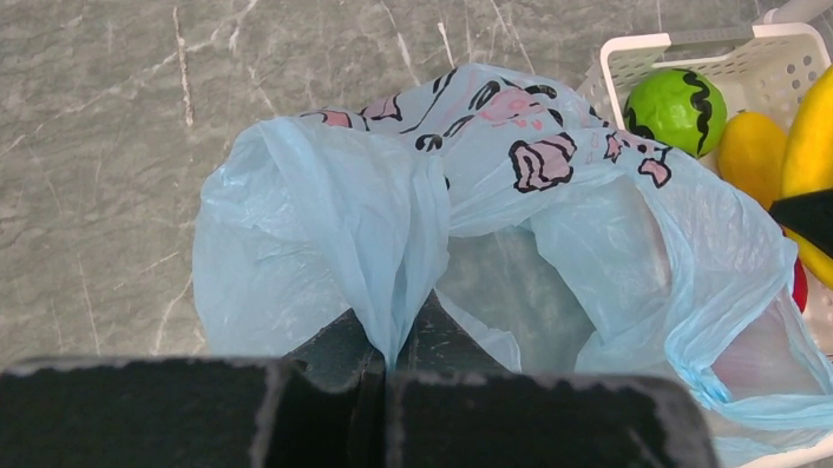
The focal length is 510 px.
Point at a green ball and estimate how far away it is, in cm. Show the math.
Position in the image: (674, 107)
Edges: (632, 90), (724, 125)
Span in pixels = sqrt((724 - 632)**2 + (125 - 90)**2) = 98 px
Physical span ~ 7.7 cm
Depth = focal length * physical span / span in pixels = 510 * 7.7 / 98 = 40.1 cm
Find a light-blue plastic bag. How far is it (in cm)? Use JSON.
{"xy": [479, 160], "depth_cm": 22.8}
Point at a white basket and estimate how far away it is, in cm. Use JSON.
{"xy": [768, 60], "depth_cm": 46.1}
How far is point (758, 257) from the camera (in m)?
0.28
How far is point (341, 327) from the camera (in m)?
0.10
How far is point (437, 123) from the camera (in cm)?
27.7
